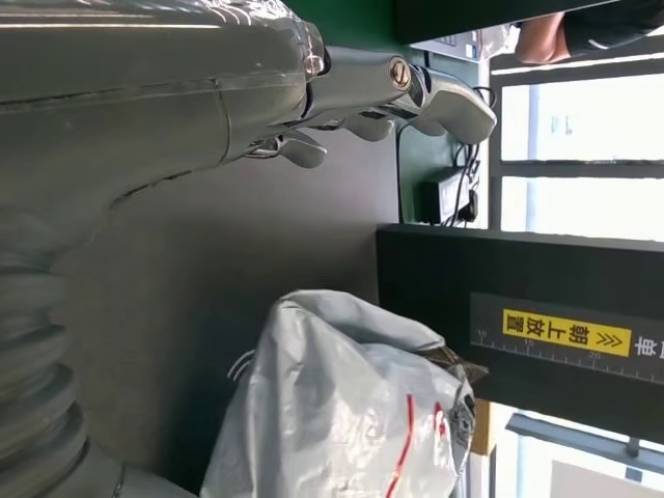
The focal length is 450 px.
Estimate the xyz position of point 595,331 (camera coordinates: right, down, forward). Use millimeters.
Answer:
(180, 56, 290)

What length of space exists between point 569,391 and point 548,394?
0.62 inches

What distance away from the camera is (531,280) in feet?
1.028

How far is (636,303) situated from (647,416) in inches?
3.07

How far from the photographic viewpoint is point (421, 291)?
0.375 m

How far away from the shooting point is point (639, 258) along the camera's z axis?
26.6cm

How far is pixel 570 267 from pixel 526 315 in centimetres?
4.9

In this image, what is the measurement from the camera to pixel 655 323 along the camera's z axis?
26.5 centimetres

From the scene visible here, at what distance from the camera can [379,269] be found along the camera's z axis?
1.320 feet

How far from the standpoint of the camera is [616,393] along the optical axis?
0.287 metres

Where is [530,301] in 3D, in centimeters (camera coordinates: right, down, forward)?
(14.5, 3.8, 31.5)

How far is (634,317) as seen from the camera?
0.895 feet

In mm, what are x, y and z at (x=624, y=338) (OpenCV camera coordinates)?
(193, 59, 278)

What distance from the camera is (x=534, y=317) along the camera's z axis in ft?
1.036

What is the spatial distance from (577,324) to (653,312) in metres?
0.047

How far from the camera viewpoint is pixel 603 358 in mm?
290

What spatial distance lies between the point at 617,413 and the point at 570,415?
0.033 meters

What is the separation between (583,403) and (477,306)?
100mm
